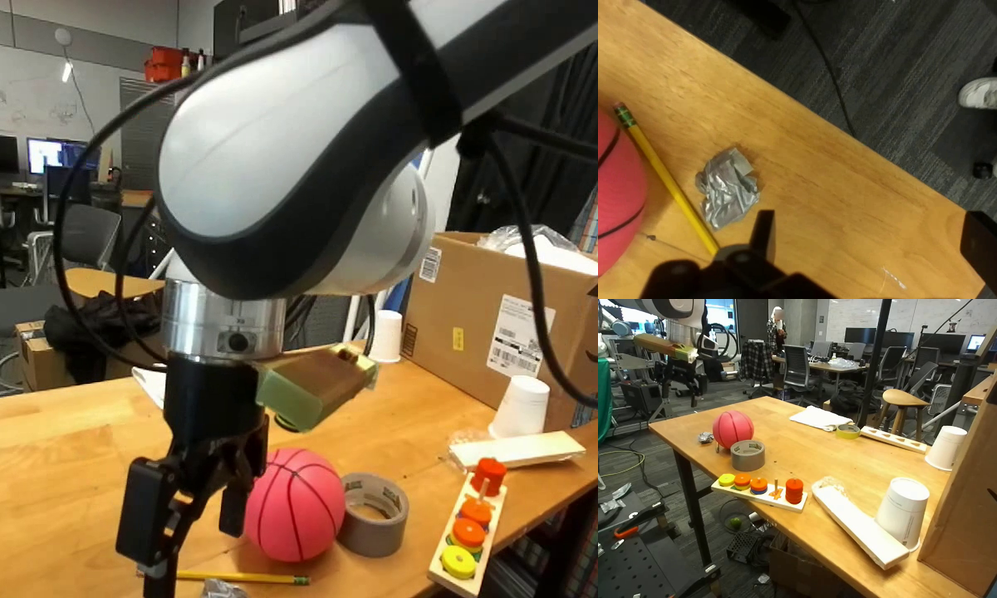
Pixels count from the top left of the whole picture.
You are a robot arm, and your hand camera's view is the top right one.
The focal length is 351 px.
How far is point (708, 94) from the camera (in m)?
0.250
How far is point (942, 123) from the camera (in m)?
1.270
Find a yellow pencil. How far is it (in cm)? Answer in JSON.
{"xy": [668, 179], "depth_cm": 25.2}
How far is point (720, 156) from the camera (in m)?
0.250
